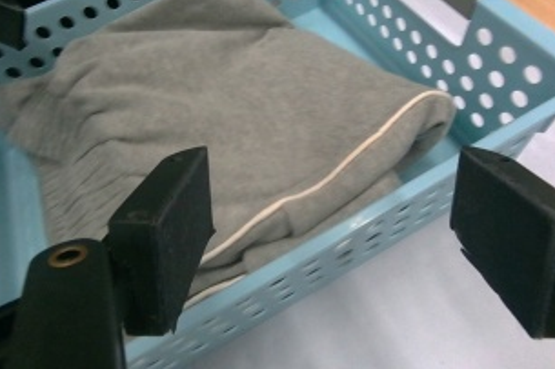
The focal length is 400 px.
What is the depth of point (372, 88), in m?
0.209
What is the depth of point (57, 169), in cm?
23.9
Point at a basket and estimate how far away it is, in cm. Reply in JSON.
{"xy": [512, 73], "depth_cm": 18.0}
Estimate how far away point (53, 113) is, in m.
0.222
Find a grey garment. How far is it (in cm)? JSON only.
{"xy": [199, 73], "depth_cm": 24.1}
